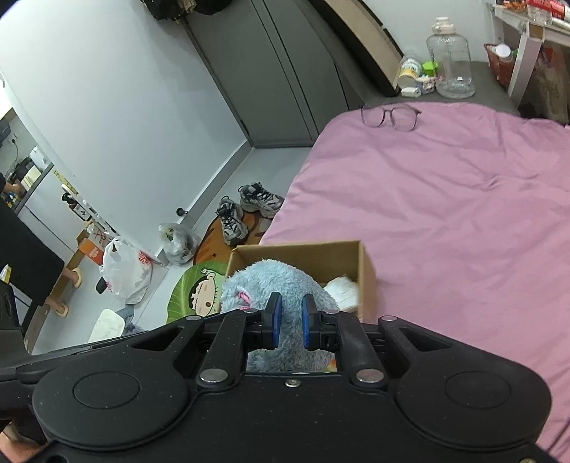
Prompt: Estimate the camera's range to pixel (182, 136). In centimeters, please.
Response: 124.0 cm

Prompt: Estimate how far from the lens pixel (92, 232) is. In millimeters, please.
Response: 1324 mm

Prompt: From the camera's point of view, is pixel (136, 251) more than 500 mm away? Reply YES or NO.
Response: YES

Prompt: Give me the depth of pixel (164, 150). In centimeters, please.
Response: 118.0 cm

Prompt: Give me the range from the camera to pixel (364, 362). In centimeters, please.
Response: 6.2 cm

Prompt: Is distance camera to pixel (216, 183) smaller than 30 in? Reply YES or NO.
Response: NO

